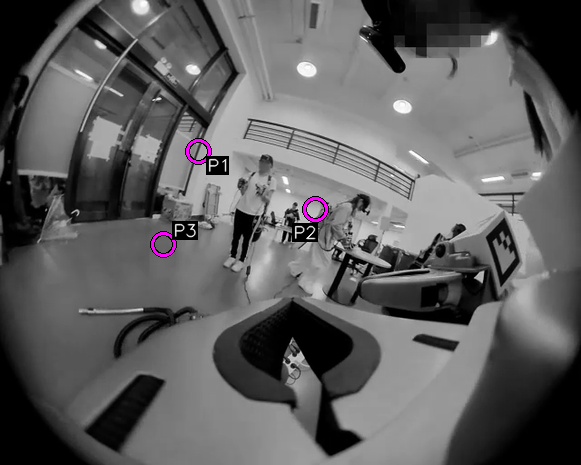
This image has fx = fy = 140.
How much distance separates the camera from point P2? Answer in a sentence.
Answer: Point P2 has a depth from the camera of 8.07 m.
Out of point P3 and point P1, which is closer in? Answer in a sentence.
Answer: Of point P3 and point P1, the one in front from the camera's view is point P3.
